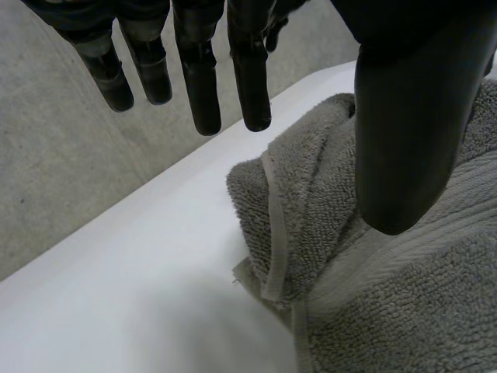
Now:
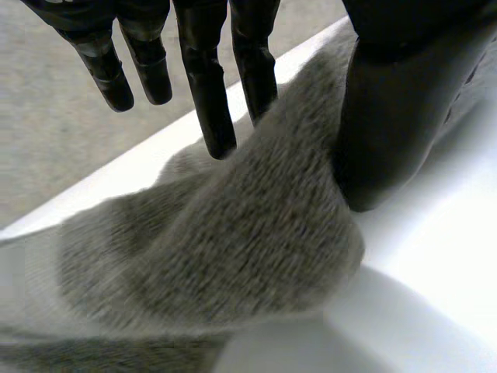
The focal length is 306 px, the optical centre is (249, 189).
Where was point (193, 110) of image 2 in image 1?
[166, 171]
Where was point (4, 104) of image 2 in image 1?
out of view
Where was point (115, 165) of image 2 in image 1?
[83, 237]
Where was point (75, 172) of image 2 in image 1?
[34, 246]
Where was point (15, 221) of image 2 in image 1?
out of view
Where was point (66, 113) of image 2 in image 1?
[25, 182]
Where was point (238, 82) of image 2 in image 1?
[211, 141]
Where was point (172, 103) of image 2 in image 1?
[144, 165]
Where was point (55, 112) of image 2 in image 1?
[12, 181]
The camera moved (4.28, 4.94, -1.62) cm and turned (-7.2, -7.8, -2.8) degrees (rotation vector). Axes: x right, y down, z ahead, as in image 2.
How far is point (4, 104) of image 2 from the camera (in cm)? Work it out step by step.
Same point in image 1: out of view, so can't triangulate
Estimated depth: about 55.3 cm
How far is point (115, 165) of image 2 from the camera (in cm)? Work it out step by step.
Same point in image 1: (83, 237)
Lens distortion: small
Without the rotation = (83, 237) rotated by (7.2, 7.8, 2.8) degrees = (134, 190)
Parallax in y = 190 - 165 = 25 px
Pixels from centre = 190 - 189 = 1 px
Depth = (focal length * move down - pixels from centre * move ahead) / parallax = (306 * 4.94 - 1 * (-1.62)) / 25 = (1511.64 - (-1.62)) / 25 = 1513.26 / 25 = 60.5 cm
